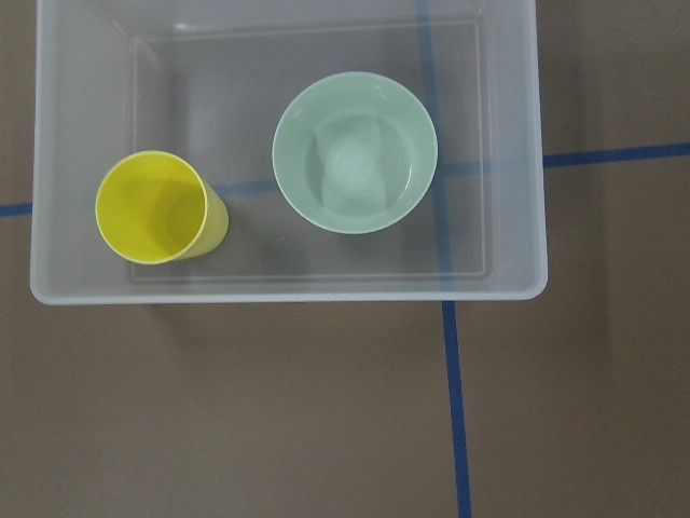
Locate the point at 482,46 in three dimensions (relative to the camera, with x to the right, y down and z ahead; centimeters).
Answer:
(10.5, -16.4, 38.3)

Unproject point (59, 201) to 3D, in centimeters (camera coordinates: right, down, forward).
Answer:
(-19.2, -4.1, 33.6)

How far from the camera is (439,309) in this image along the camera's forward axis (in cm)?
38.4

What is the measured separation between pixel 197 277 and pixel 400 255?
6.21 inches

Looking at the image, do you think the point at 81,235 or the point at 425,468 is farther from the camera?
the point at 425,468

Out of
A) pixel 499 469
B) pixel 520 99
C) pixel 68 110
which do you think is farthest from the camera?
pixel 499 469

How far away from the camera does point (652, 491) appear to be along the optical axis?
377 millimetres

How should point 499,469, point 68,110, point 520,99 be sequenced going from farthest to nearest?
point 499,469
point 68,110
point 520,99

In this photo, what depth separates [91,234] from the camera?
0.36 m

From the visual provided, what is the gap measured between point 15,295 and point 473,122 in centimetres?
38.2

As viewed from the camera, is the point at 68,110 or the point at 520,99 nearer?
the point at 520,99

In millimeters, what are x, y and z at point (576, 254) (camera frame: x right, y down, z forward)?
(175, -6, 381)

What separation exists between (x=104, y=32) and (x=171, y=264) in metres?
0.19

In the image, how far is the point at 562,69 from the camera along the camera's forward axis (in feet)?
1.26

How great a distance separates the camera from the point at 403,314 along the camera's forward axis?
38.4 cm

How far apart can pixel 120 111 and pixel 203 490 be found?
30.1 centimetres

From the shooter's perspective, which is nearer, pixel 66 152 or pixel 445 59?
pixel 66 152

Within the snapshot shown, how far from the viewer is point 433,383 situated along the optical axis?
1.257 ft

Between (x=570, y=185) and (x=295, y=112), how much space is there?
0.21 m

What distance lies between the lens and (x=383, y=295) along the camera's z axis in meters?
0.32

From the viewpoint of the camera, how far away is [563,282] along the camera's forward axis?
381 millimetres

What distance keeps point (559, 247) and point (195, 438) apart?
315 millimetres

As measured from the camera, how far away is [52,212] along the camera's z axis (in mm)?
330
